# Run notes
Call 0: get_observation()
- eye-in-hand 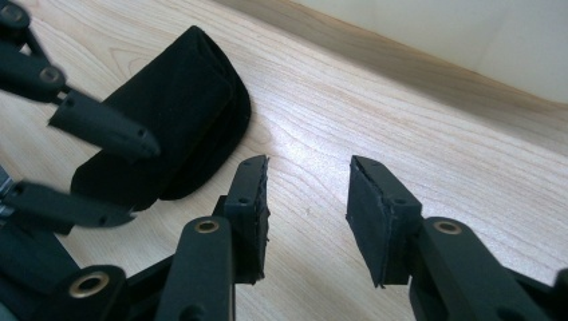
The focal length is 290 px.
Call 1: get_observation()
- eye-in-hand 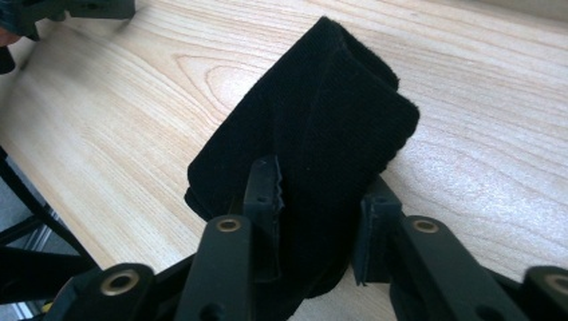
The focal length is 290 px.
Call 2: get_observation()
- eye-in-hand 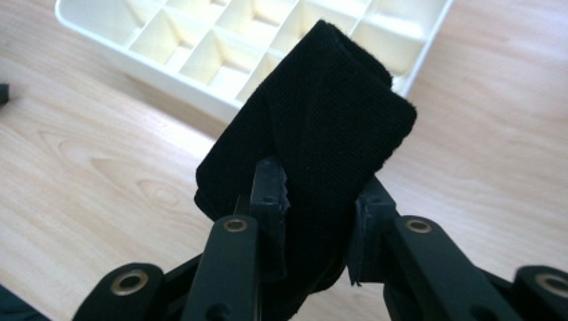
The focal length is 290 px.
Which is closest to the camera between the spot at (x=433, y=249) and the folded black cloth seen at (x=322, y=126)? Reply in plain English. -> Between the spot at (x=433, y=249) and the folded black cloth seen at (x=322, y=126), the one closer to the camera is the spot at (x=433, y=249).
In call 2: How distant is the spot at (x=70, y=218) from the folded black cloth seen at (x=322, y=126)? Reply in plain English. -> The direct distance between the folded black cloth seen at (x=322, y=126) and the spot at (x=70, y=218) works out to 28.5 cm.
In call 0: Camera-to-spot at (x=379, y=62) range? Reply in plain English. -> The depth at the spot at (x=379, y=62) is 16.9 cm.
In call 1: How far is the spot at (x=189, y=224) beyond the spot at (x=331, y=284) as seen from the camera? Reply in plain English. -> Depth-wise, the spot at (x=189, y=224) exceeds the spot at (x=331, y=284) by 5.0 cm.
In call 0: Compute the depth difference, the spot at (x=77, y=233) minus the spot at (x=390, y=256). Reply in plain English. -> Relative to the camera, the spot at (x=77, y=233) is deeper than the spot at (x=390, y=256) by 11.5 cm.
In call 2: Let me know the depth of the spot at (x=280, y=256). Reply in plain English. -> From where the picture was taken, the spot at (x=280, y=256) is about 7.7 cm away.
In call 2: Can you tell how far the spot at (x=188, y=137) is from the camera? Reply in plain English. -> From the lens, the spot at (x=188, y=137) is about 28.2 cm away.
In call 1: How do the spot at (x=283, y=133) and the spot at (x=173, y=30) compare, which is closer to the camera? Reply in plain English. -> Of the spot at (x=173, y=30) and the spot at (x=283, y=133), the one nearer the lens is the spot at (x=283, y=133).
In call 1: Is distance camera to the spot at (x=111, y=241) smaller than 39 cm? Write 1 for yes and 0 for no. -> 1
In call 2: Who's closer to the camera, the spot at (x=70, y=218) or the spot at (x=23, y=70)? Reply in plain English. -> From the camera's viewpoint, the closer of the spot at (x=70, y=218) and the spot at (x=23, y=70) is the spot at (x=70, y=218).
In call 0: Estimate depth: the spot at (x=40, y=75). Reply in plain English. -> The camera's distance to the spot at (x=40, y=75) comes out to 10.8 cm.
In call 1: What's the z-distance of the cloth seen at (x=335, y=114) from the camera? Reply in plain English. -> Seen from the camera, the cloth seen at (x=335, y=114) lies at a depth of 7.9 cm.
